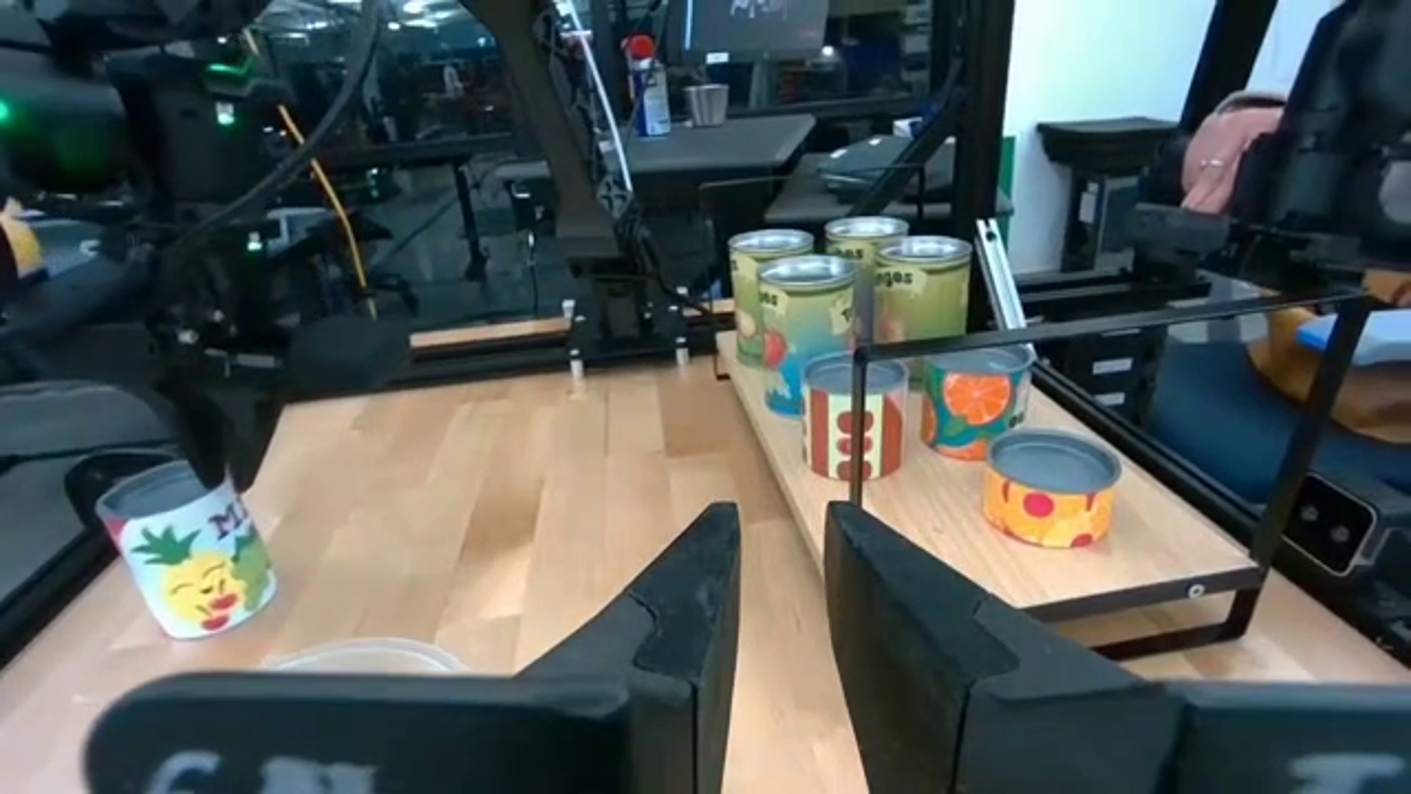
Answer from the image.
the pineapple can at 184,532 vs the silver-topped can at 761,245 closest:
The pineapple can
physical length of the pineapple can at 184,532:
0.102 m
